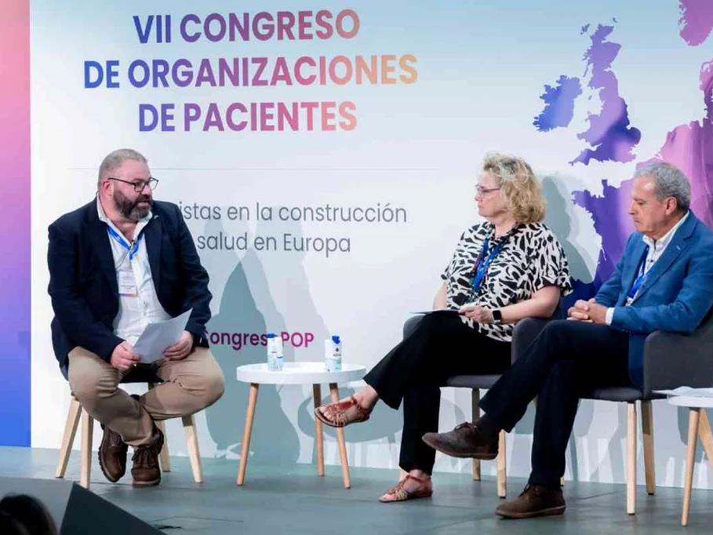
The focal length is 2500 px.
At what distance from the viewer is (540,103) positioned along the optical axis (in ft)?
36.4

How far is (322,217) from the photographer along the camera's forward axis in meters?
11.9

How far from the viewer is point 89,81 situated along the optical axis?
41.4ft

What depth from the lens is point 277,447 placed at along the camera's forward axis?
12.1 metres

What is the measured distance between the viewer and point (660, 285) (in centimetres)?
967

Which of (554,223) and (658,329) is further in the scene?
(554,223)

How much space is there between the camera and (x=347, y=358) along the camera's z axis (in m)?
11.9

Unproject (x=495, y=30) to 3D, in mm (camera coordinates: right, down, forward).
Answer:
(626, -1067, 11260)

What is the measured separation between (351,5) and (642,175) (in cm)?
242

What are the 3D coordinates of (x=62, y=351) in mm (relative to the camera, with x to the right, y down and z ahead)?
(-1282, 367, 10871)

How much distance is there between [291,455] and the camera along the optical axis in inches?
475

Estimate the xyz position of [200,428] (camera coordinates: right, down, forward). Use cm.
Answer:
(-77, 80, 1238)

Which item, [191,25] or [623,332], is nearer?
[623,332]

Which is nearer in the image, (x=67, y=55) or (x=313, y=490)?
(x=313, y=490)

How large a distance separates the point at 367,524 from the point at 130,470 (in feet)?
8.79

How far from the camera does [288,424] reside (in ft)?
39.7

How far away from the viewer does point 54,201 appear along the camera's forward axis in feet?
41.6

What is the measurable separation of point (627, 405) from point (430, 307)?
1239mm

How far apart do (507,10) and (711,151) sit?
1250mm

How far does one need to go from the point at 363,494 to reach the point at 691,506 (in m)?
1.38

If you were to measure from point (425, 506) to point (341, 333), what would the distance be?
2.19 m
